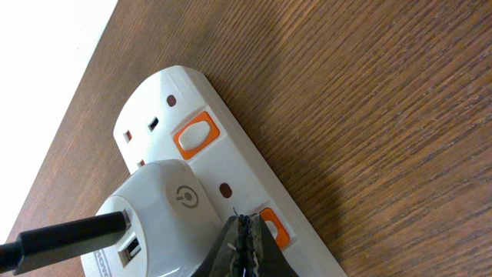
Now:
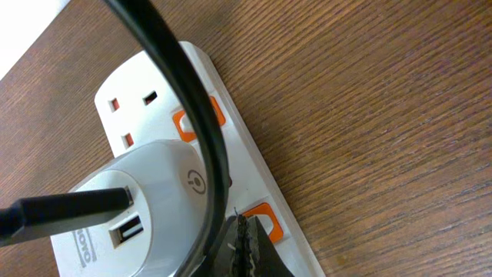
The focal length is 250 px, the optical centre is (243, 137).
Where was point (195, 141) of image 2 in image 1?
[194, 156]
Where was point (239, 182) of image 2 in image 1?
[238, 191]
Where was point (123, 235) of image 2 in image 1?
[130, 254]
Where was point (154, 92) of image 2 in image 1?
[155, 118]
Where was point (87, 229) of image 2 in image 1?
[103, 252]
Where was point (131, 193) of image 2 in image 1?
[128, 215]
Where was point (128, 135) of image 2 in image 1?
[142, 161]
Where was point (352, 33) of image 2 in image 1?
[331, 15]
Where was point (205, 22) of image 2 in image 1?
[196, 42]
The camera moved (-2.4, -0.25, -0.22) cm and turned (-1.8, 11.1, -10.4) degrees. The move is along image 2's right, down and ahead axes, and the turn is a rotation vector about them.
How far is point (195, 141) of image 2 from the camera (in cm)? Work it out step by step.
Same point in image 1: (194, 156)
Lens distortion: small
Without the rotation = (194, 156) rotated by (1.8, -11.1, 10.4) degrees = (139, 135)
Parallax in x = 139 - 195 = -56 px
Pixels from centre = 139 - 243 = -104 px
Depth = (focal length * move right - pixels from centre * move ahead) / parallax = (250 * (-2.4) - (-104) * (-0.22)) / (-56) = (-600 - 22.88) / (-56) = -622.88 / (-56) = 11.1 cm
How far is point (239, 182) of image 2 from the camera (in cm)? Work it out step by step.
Same point in image 1: (238, 191)
Lens distortion: small
Without the rotation = (238, 191) rotated by (1.8, -11.1, 10.4) degrees = (180, 178)
Parallax in x = 180 - 239 = -59 px
Pixels from centre = 180 - 243 = -63 px
Depth = (focal length * move right - pixels from centre * move ahead) / parallax = (250 * (-2.4) - (-63) * (-0.22)) / (-59) = (-600 - 13.86) / (-59) = -613.86 / (-59) = 10.4 cm
